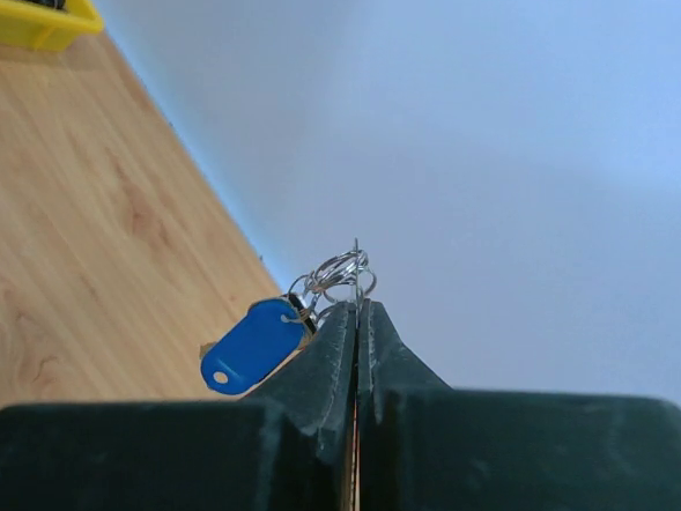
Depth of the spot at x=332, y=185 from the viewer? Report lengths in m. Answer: I'd say 0.666 m.
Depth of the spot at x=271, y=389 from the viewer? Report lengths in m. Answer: I'd say 0.084 m.
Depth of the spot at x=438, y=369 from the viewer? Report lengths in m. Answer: I'd say 0.693 m.
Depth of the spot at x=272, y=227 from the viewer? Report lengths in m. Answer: I'd say 0.709 m.
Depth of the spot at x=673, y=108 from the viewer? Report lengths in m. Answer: I'd say 0.524 m.
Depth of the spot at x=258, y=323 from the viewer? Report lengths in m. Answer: I'd say 0.182 m.
